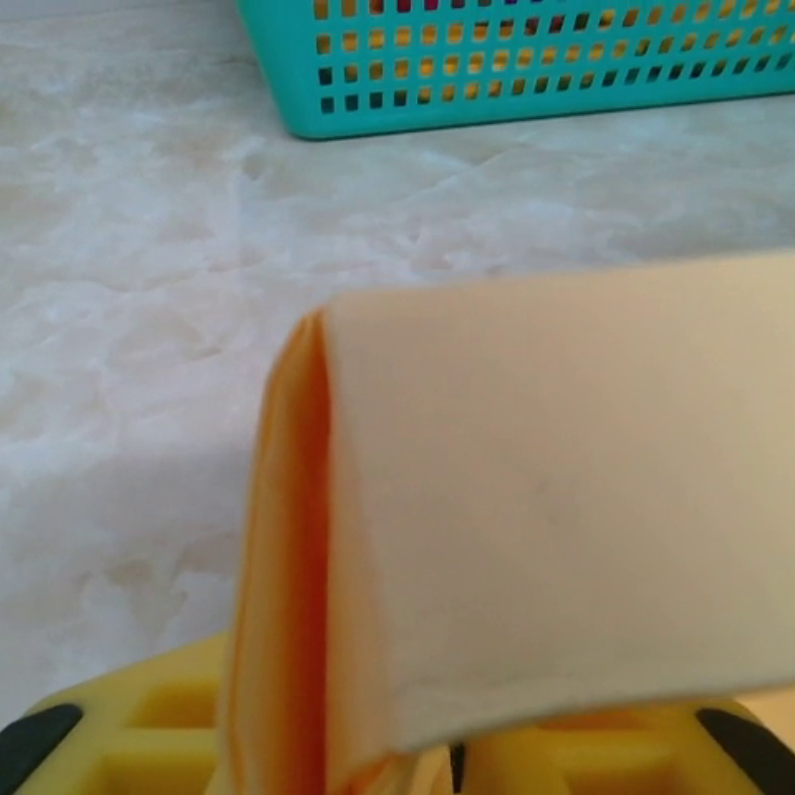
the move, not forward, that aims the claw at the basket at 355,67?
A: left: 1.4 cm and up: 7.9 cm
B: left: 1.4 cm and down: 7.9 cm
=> A
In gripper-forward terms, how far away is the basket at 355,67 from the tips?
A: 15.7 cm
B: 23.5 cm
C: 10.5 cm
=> B
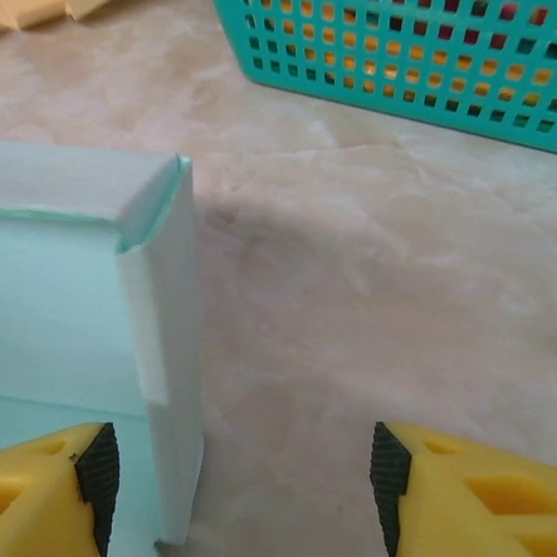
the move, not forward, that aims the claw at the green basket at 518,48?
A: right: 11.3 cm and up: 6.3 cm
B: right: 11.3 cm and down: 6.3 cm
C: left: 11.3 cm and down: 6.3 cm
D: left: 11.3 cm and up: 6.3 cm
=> A
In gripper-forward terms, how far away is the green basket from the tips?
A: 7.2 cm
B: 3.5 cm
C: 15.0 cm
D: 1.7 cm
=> C
